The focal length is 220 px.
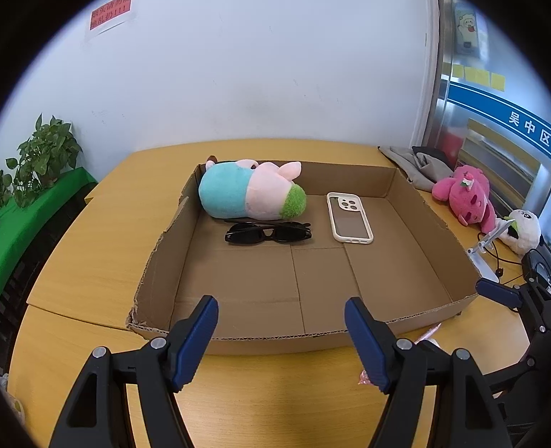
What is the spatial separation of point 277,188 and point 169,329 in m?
0.260

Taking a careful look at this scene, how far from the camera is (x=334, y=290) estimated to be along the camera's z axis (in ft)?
0.950

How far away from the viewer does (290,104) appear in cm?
77.9

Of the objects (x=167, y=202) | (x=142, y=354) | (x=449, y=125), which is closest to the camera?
(x=142, y=354)

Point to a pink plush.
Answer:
(465, 194)

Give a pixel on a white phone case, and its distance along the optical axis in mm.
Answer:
(349, 217), 420 mm

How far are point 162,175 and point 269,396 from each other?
0.612m

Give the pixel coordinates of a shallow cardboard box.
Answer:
(327, 342)

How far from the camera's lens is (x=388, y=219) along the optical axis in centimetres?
43.1

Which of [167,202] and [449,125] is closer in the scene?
[167,202]

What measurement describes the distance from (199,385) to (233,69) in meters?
0.907

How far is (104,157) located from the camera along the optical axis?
80.0cm

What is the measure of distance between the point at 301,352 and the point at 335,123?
34.13 inches

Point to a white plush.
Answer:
(523, 230)

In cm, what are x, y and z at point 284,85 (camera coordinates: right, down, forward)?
(3.1, -53.6, 72.9)

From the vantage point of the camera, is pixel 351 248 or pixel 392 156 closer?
pixel 351 248

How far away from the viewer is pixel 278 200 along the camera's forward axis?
0.353m

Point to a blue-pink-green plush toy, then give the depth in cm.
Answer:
(249, 192), 35.2 cm

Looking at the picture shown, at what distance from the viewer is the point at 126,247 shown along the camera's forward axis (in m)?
0.346

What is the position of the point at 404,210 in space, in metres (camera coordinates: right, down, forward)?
(0.281, -0.033, 0.423)

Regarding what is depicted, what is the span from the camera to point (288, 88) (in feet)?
2.427

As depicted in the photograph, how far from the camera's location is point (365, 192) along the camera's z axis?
0.489m
